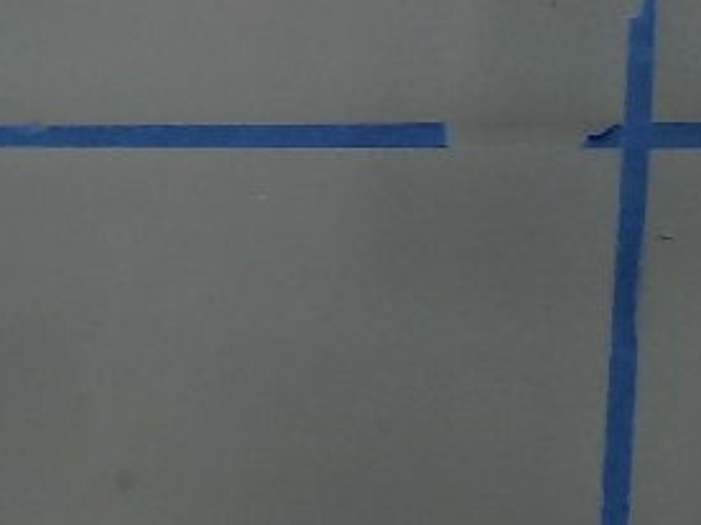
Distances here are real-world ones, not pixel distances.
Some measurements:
Determine the distance from the spot at 572,294 to the spot at 406,284. Tell me briefly.
Answer: approx 2.5 inches
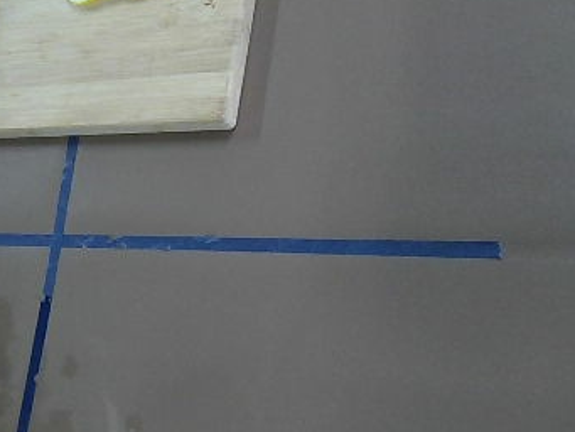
Determine the distance from the spot at 413,156 to the spot at 346,382. Tell me briefly.
Answer: approx 5.7 inches
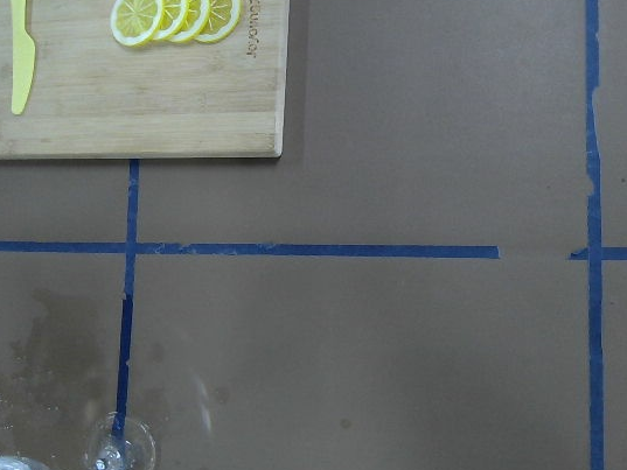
Determine the distance from the spot at 555,62 to the spot at 410,124. Tell me briefly.
Answer: approx 4.9 inches
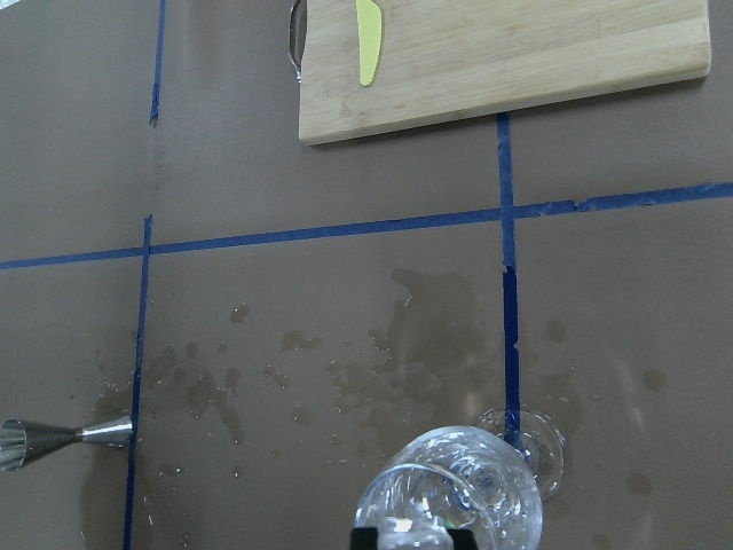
Determine the distance from the spot at 71,456 to the spot at 677,453. Tell me briefly.
Answer: approx 24.0 inches
